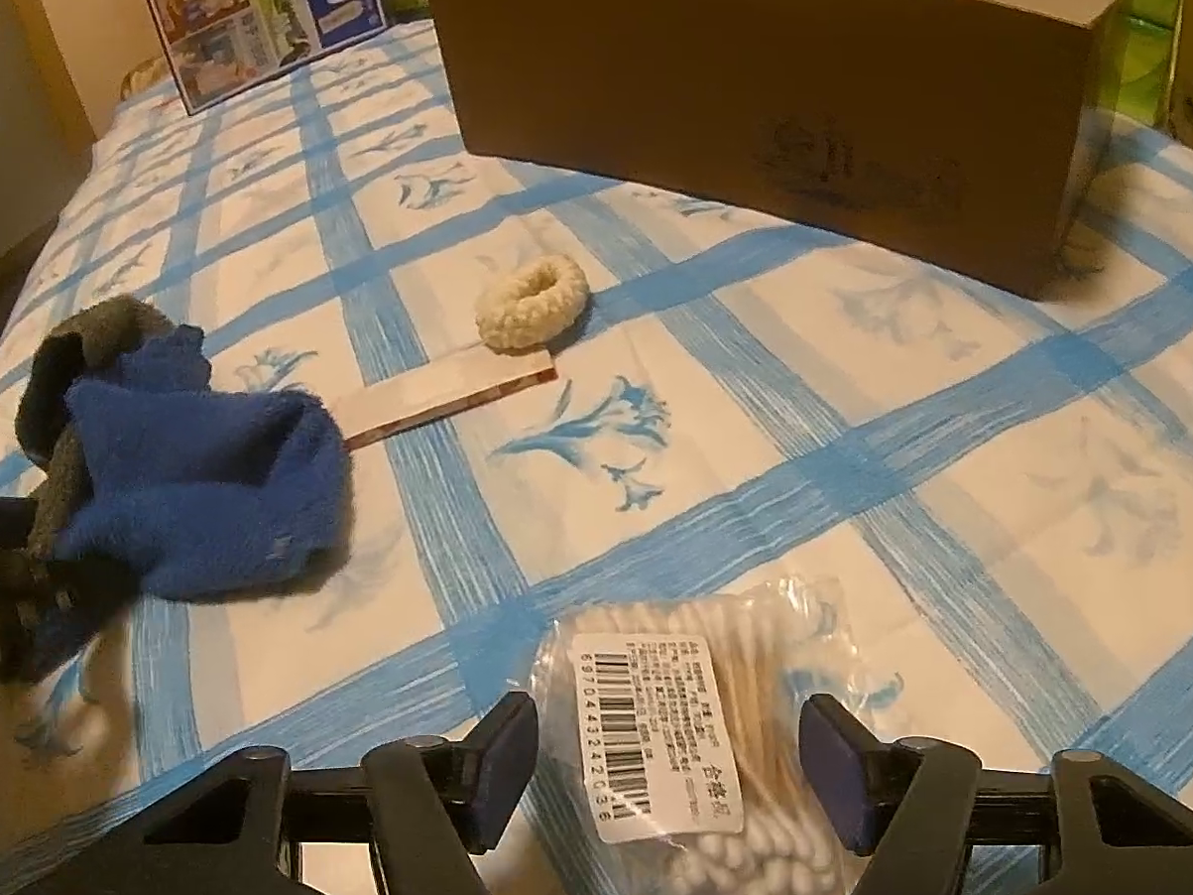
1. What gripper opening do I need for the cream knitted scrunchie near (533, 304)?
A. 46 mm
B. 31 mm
A
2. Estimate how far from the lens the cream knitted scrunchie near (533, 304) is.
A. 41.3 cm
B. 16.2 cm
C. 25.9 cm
C
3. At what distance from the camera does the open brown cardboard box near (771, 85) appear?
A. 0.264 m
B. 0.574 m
A
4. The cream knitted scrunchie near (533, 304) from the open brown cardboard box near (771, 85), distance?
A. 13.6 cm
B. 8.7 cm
A
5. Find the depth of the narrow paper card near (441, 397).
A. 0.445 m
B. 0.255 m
B
